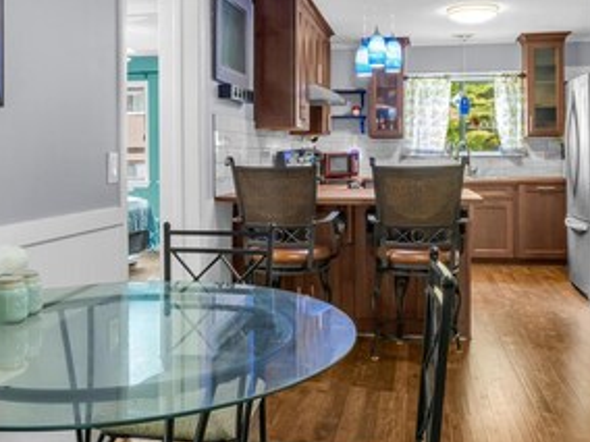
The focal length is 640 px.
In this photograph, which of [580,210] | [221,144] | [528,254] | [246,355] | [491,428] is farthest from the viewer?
[528,254]

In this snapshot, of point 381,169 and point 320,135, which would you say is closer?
point 381,169

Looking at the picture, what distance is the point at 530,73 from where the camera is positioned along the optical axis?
651 centimetres

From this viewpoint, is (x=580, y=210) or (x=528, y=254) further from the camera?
(x=528, y=254)

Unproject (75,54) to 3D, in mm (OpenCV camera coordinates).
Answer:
(-762, -586, 2226)

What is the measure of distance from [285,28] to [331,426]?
2.85 metres

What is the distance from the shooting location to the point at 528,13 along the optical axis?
212 inches

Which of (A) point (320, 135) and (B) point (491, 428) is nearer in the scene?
(B) point (491, 428)

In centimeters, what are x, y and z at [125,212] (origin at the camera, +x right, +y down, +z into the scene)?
(-69, -4, 268)

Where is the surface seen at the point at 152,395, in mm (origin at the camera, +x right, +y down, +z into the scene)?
(-224, 272, 1059)

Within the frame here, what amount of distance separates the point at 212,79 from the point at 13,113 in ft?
6.06

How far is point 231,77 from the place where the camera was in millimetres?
3869

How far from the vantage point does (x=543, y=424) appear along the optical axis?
276 centimetres

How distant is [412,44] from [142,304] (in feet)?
19.4

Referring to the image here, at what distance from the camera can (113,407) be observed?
3.34 ft

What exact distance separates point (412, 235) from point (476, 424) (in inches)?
42.9

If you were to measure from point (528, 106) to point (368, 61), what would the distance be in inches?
104

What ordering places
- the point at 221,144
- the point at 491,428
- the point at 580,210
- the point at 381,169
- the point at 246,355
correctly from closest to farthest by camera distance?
the point at 246,355
the point at 491,428
the point at 381,169
the point at 221,144
the point at 580,210

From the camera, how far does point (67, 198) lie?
2225mm

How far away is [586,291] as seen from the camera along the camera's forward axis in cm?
488

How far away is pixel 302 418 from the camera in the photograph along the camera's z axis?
2.85 m

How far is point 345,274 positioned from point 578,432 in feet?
5.45

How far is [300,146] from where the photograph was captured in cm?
619
